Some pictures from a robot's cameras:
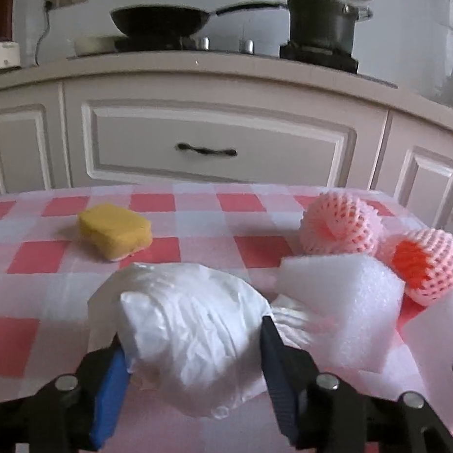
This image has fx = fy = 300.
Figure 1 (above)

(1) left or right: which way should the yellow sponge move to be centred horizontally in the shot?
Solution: right
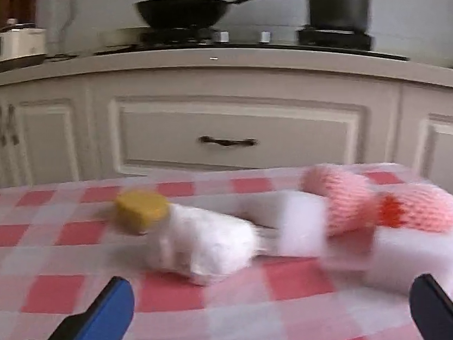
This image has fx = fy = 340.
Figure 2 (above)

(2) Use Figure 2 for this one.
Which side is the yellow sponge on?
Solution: left
